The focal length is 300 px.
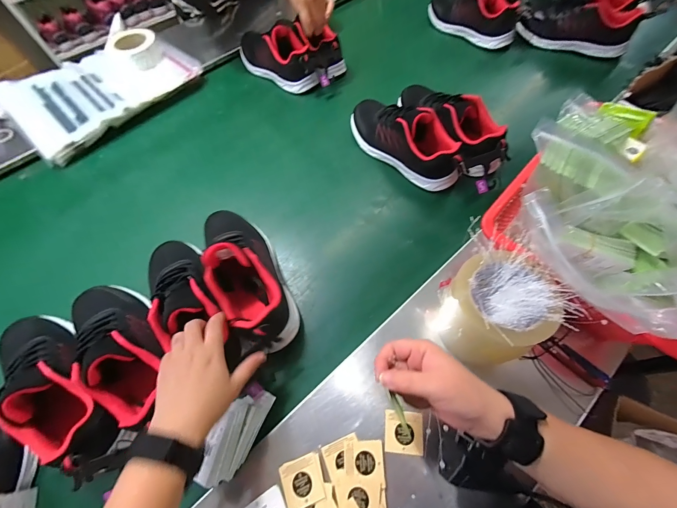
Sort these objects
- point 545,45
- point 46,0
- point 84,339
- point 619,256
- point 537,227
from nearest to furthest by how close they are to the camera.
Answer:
point 537,227
point 619,256
point 84,339
point 545,45
point 46,0

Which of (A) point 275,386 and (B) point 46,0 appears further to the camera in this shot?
(B) point 46,0

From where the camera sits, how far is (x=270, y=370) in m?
0.414

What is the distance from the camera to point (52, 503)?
1.242 ft

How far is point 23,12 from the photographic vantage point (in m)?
1.241

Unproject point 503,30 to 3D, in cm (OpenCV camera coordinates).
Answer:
(39.3, -53.3, 70.6)

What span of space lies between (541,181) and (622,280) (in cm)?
13.7

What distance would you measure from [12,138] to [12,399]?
0.662m

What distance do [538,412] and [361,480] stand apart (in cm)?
20.3

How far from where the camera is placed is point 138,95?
67.5cm

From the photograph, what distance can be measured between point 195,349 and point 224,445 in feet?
0.441

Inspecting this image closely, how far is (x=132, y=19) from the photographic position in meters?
1.465

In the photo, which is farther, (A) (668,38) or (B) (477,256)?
(A) (668,38)

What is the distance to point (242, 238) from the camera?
1.485 ft

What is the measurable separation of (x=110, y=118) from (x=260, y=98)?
1.078ft

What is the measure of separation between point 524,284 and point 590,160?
16.5cm

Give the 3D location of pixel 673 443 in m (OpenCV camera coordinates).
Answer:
(0.661, 0.373, 0.585)

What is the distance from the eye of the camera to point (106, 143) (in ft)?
2.181

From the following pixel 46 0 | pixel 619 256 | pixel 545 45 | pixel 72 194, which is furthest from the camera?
pixel 46 0

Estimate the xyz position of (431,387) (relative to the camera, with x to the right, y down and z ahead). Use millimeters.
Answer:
(80, 114, 254)

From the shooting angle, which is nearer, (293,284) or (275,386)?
(275,386)

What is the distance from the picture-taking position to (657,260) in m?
0.315

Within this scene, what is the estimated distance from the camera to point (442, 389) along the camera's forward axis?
0.253m
